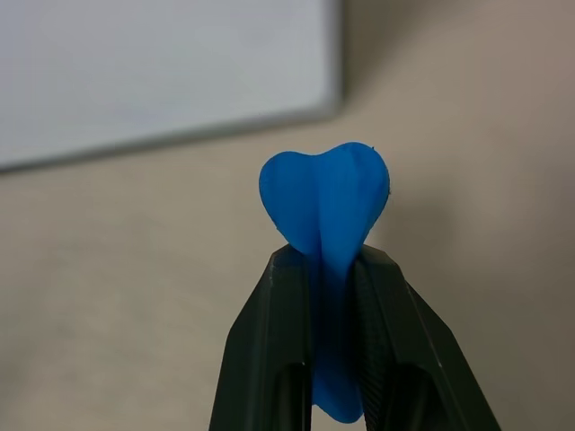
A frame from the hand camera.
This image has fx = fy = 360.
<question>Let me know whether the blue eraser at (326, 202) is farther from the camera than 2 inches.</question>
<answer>Yep</answer>
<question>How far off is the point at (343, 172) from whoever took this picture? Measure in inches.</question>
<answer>It's about 3.4 inches away.</answer>
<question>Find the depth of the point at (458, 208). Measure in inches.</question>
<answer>That's 5.9 inches.</answer>
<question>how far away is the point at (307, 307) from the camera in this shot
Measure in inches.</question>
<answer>2.5 inches from the camera.</answer>
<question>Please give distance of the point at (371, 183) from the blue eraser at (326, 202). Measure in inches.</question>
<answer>Somewhere around 0.4 inches.</answer>
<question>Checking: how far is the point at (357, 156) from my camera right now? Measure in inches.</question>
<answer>It's roughly 3.3 inches from the lens.</answer>
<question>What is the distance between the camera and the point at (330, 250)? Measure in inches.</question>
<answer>About 3.2 inches.</answer>
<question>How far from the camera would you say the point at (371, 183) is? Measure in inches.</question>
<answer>I'd estimate 3.3 inches.</answer>
